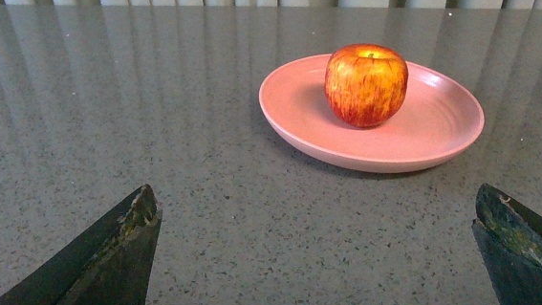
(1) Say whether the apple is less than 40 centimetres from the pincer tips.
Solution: yes
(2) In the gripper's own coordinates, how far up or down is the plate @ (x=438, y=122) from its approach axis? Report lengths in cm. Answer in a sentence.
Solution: It's 11.3 centimetres down.
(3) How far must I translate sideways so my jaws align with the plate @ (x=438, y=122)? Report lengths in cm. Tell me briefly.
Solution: Around 13.9 centimetres right.
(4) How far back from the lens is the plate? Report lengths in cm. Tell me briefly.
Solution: Close to 34.4 centimetres.
